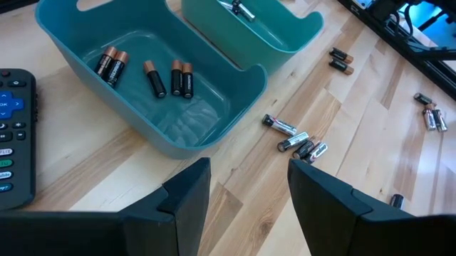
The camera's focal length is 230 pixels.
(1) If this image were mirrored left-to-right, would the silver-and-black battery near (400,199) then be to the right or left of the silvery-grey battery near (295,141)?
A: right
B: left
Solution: B
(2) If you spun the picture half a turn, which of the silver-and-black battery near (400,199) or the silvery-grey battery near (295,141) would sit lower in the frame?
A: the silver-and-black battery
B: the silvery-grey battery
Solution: B
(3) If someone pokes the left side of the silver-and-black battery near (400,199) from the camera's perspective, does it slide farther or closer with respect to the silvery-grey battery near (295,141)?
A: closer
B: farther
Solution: B
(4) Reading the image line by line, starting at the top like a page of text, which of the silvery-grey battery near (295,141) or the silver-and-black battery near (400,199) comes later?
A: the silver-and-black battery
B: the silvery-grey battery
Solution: A
